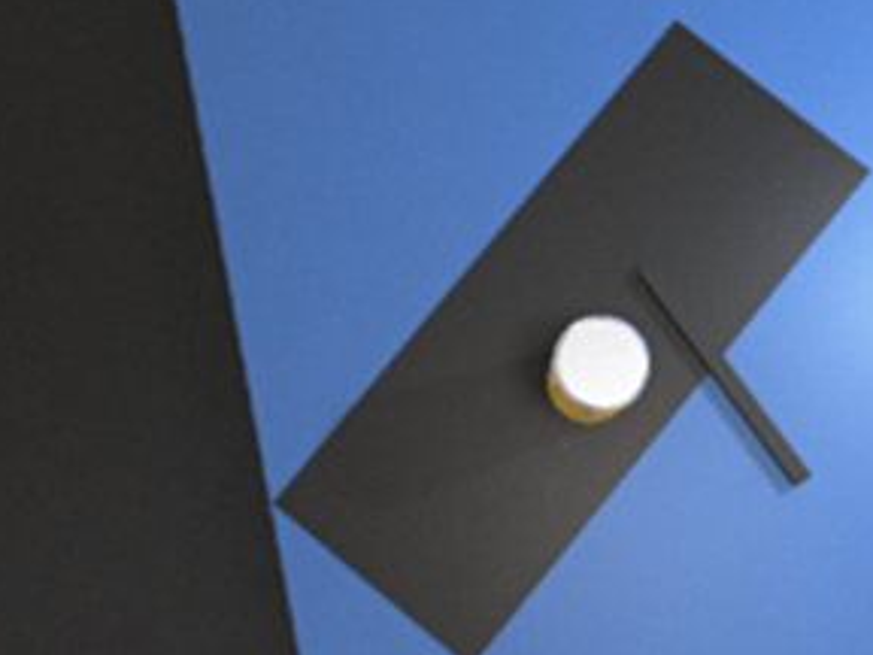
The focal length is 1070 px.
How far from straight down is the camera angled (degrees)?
10°.

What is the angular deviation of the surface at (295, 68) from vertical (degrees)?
90°.

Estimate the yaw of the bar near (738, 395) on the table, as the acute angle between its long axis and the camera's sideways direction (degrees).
55°.

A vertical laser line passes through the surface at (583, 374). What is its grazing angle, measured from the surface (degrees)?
89°.

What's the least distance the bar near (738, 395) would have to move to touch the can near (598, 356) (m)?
0.049 meters.

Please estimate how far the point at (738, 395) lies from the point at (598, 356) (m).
0.161 meters.

